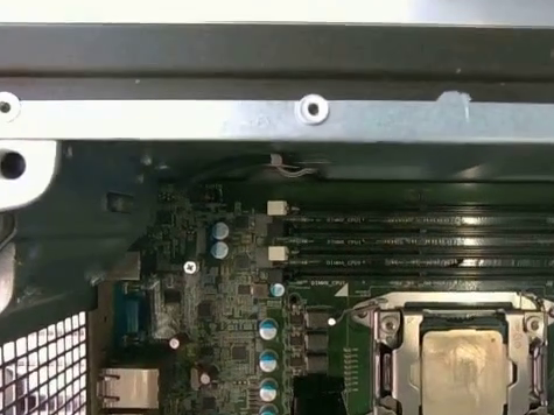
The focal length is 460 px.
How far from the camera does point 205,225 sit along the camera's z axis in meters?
0.22

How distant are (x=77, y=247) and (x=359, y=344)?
0.471 feet

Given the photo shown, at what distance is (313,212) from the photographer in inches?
8.71

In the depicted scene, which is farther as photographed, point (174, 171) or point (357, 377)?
point (357, 377)

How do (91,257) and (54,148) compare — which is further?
(91,257)

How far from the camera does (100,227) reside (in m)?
0.13

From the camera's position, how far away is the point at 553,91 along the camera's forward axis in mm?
74

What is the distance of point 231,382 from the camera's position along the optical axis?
0.22 metres

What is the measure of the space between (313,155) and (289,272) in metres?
0.06

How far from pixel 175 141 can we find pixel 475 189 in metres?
0.18

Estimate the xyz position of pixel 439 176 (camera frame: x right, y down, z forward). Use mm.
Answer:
(76, -14, 216)

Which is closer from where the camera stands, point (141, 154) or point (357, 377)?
point (141, 154)

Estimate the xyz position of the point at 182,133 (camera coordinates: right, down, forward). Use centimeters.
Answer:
(-1.5, -1.2, 7.5)

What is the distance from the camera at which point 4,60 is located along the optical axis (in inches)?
2.94

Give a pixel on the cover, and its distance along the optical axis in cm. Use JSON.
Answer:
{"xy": [392, 381], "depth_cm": 21.4}

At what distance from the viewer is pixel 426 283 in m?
0.22

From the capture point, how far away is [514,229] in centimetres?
22.0

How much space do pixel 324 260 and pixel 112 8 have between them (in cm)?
17.6
